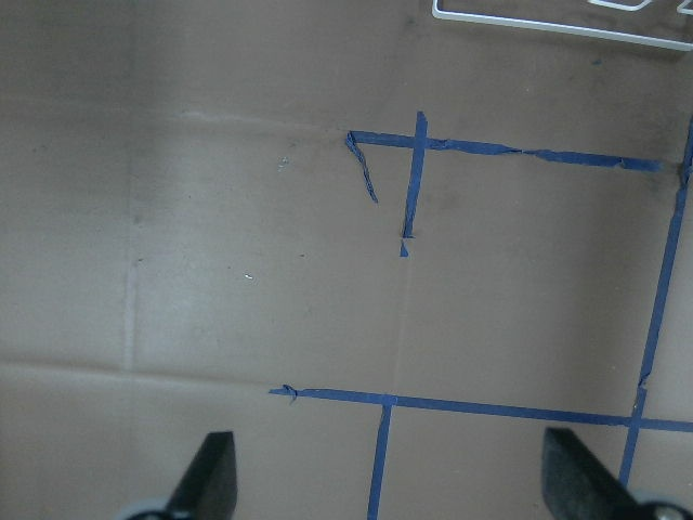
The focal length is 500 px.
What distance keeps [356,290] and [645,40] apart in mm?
330

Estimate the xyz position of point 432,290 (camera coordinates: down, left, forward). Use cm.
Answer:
(2.8, -7.7, 46.5)

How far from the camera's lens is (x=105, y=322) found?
0.470 meters

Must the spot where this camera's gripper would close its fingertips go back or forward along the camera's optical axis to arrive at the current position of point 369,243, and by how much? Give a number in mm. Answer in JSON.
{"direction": "forward", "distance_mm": 298}

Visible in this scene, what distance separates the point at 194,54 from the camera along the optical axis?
43.2 cm

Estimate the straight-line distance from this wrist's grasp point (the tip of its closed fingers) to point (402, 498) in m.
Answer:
0.385

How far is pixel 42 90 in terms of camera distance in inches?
17.16

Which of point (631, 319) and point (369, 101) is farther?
point (631, 319)

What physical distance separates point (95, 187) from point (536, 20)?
411 millimetres

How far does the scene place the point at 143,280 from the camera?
463 mm

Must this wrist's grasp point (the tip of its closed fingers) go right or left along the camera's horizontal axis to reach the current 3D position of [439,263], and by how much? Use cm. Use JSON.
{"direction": "right", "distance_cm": 7.1}

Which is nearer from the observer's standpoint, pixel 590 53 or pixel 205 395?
pixel 590 53

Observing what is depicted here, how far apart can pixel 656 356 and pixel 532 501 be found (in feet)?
0.608

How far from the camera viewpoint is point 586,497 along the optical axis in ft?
0.388

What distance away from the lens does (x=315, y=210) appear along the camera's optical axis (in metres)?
0.454

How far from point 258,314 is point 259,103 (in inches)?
7.47

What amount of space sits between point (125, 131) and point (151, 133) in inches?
0.90

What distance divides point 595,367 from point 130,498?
0.471 meters

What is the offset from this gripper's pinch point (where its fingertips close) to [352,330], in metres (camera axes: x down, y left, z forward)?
(0.009, 0.008, 0.311)

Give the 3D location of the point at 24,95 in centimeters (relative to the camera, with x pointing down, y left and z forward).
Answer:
(-14.3, 28.3, 43.7)

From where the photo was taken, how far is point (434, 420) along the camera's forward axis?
1.593ft

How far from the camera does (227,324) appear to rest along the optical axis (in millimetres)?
470

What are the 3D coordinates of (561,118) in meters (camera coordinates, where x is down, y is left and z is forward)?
(-0.124, -0.186, 0.440)

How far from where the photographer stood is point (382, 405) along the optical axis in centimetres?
48.3

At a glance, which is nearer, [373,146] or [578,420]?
[373,146]
